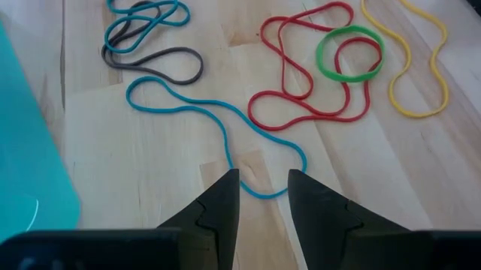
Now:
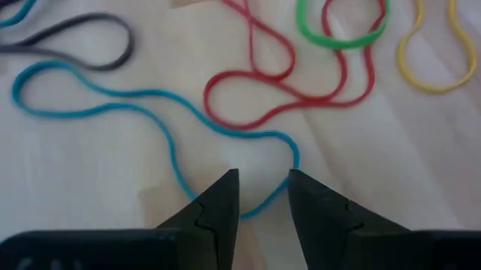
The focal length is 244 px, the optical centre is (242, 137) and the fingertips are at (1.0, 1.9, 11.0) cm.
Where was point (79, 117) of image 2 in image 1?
[165, 113]
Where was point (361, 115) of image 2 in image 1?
[358, 129]
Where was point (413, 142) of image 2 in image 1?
[396, 152]
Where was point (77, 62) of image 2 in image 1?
[166, 78]
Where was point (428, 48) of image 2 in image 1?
[412, 86]
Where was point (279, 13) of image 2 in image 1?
[304, 54]
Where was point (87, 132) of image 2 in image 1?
[170, 123]
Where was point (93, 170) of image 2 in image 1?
[172, 148]
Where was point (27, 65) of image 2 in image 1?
[136, 78]
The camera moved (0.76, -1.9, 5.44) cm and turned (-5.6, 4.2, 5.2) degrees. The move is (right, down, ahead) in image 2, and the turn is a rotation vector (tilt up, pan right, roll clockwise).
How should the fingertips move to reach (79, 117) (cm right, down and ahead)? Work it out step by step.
Match in image 1: (165, 113)
Lens distortion: small
Without the rotation = (165, 113) rotated by (5.6, -4.2, -5.2) degrees = (141, 96)
Shift in x = 141 − 79 = 62 px
Pixels from centre = 141 − 242 = -101 px
Depth = (focal length × move right − pixels from centre × move ahead) / shift = (244 × 0.76 − (-101) × 5.44) / 62 = (185.44 − (-549.44)) / 62 = 734.88 / 62 = 11.9 cm
Right of the camera = (x − centre x) × depth / focal length = (79 − 242) × 11.9 / 244 = -7.9 cm
Down from the camera = (y − centre y) × depth / focal length = (117 − 137) × 11.9 / 244 = -1.0 cm
From the fingertips = (right, down, depth) − fingertips = (-7.9, -1.0, 11.9) − (1.0, 1.9, 11.0) = (-8.9, -2.9, 0.9) cm
If I closed now, would that point be between the fingertips? no
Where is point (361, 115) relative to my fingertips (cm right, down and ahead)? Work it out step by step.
Match in image 1: (358, 129)
Lens distortion: small
Without the rotation = (358, 129) rotated by (5.6, -4.2, -5.2) degrees = (336, 96)
Shift in x = 336 − 361 = -25 px
Pixels from centre = 336 − 242 = 94 px
Depth = (focal length × move right − pixels from centre × move ahead) / shift = (244 × 0.76 − 94 × 5.44) / (-25) = (185.44 − 511.36) / (-25) = -325.92 / (-25) = 13.0 cm
Right of the camera = (x − centre x) × depth / focal length = (361 − 242) × 13.0 / 244 = 6.3 cm
Down from the camera = (y − centre y) × depth / focal length = (115 − 137) × 13.0 / 244 = -1.2 cm
From the fingertips = (right, down, depth) − fingertips = (6.3, -1.2, 13.0) − (1.0, 1.9, 11.0) = (5.3, -3.1, 2.0) cm
If I closed now, would that point be between the fingertips? no
